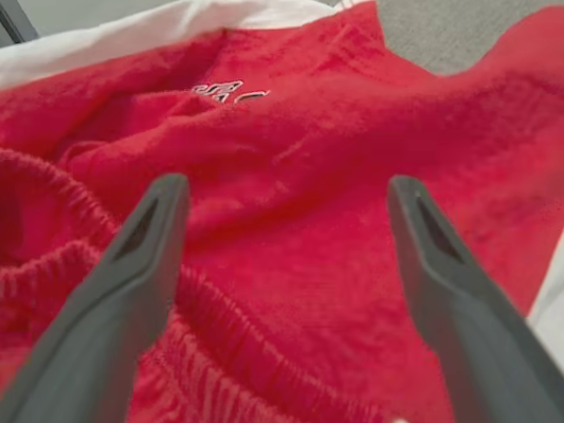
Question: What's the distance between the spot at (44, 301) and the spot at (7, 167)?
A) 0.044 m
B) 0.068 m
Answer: A

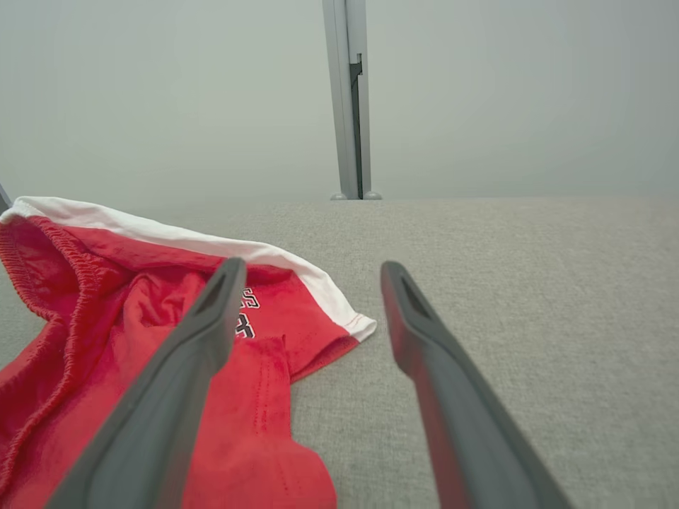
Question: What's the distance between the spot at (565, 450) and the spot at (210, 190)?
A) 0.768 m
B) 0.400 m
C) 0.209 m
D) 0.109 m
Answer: A

